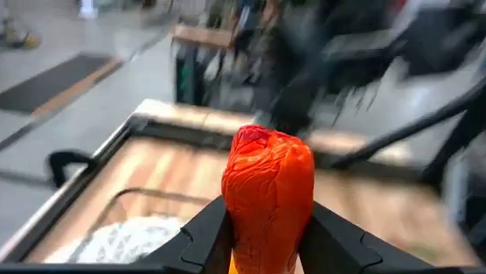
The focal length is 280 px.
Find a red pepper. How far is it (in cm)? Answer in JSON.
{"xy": [266, 210], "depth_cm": 8.4}
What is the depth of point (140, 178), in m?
0.56
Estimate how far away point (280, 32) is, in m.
0.22
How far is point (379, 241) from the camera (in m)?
0.07
